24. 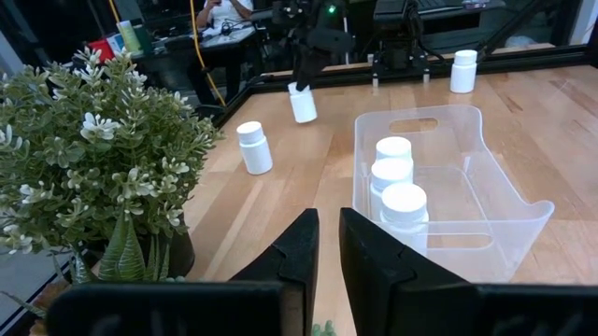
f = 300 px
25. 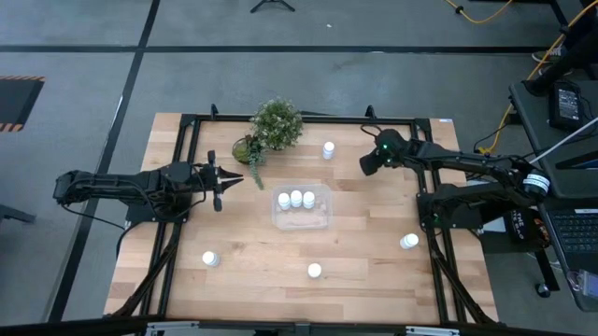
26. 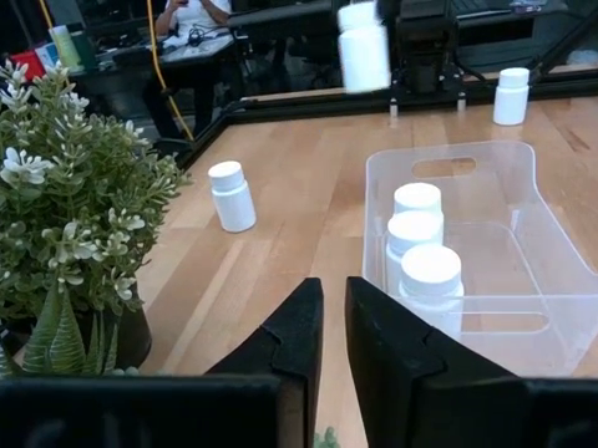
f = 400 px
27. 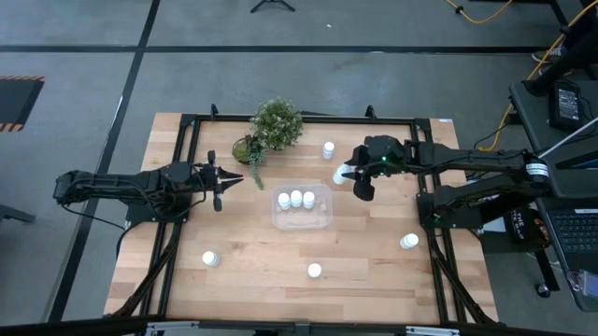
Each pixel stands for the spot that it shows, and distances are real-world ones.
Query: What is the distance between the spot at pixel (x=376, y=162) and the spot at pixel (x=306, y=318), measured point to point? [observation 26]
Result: 12.4 in
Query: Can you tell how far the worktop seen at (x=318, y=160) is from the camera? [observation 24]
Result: 18.5 in
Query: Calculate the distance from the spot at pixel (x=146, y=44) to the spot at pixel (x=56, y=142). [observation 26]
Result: 92.4 in
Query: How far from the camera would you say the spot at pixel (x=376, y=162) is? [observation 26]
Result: 14.8 in
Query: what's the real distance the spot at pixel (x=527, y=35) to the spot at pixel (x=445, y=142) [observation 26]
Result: 24.2 in
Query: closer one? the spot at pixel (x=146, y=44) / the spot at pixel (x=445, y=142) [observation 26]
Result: The spot at pixel (x=445, y=142)
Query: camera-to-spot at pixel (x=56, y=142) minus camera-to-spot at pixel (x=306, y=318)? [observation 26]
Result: 5.7 in
